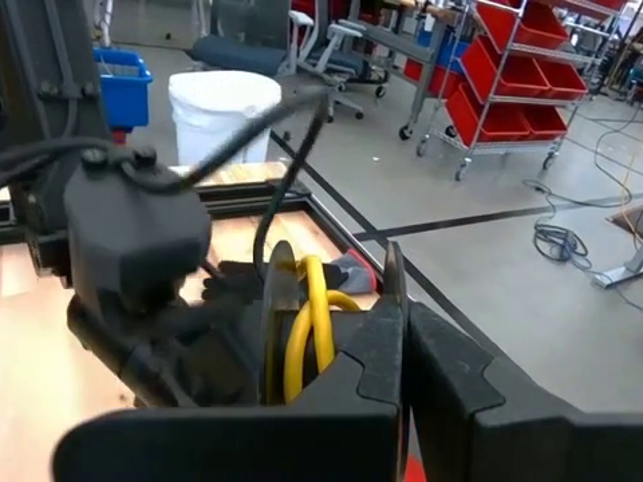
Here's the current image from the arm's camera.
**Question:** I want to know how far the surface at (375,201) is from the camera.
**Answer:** 2.49 meters.

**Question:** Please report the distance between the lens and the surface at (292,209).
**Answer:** 0.73 meters.

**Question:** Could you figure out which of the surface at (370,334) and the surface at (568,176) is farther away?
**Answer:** The surface at (568,176).

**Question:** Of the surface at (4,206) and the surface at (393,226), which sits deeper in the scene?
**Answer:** The surface at (393,226).

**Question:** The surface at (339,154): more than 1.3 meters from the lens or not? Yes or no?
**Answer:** Yes.

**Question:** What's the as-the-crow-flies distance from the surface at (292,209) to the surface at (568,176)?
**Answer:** 3.51 meters.

